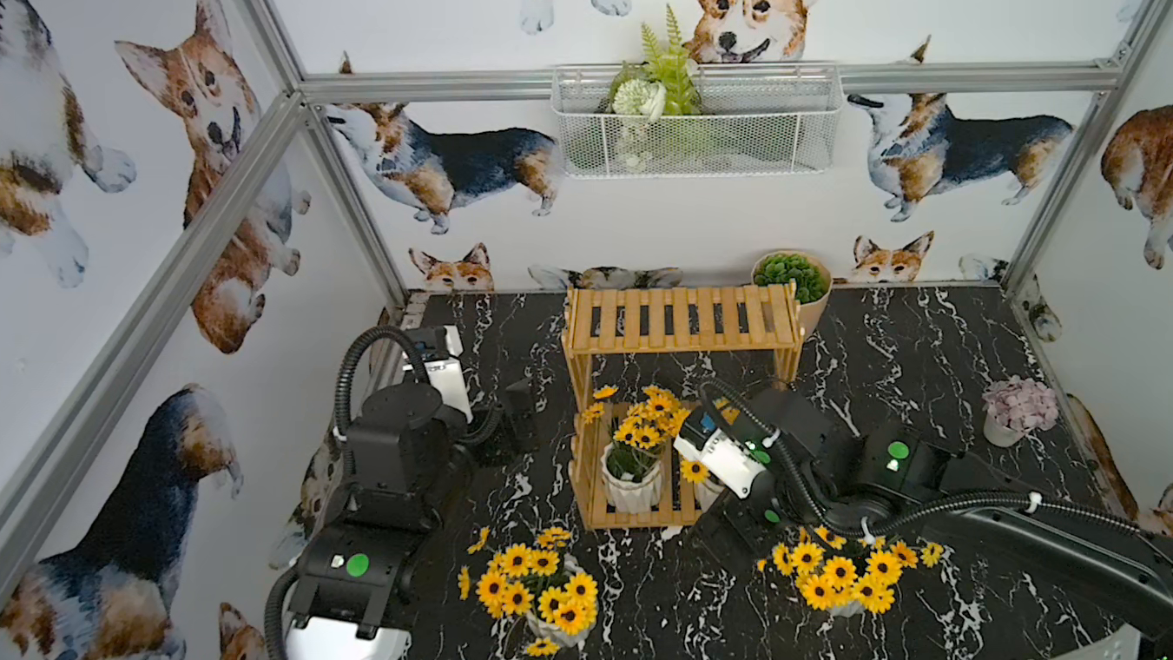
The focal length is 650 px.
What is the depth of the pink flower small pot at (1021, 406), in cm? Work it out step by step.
True span ≈ 9.8 cm
Opposite edges: (1021, 374), (1021, 439)
Span in the image = 439 − 374 = 65 px
Depth = focal length × true span ÷ span in the image = 650 × 9.8 ÷ 65 = 98.0 cm
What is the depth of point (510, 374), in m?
1.121
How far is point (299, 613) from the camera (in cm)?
43.6
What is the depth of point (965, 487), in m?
0.481
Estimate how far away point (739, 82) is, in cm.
92.7
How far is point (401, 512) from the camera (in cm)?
48.5
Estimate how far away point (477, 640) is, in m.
0.844
